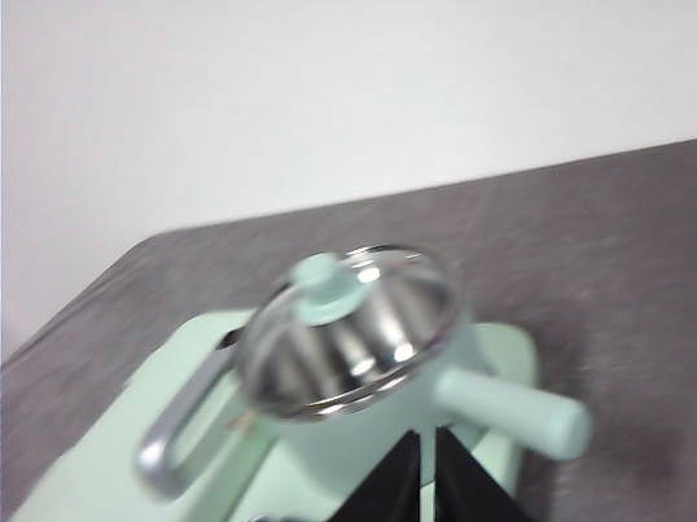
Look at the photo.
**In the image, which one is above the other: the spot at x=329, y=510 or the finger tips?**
In the image, the finger tips are above the spot at x=329, y=510.

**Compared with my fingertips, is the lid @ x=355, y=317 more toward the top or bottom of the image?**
The lid @ x=355, y=317 is nearer the top of the image than the fingertips.

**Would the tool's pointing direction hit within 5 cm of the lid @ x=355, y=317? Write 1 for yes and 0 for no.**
0

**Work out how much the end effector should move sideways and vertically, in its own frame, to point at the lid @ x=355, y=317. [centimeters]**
It's 4.5 cm to the left and 6.8 cm down in the gripper's frame.

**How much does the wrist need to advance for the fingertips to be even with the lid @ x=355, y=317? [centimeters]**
24.0 cm ahead.

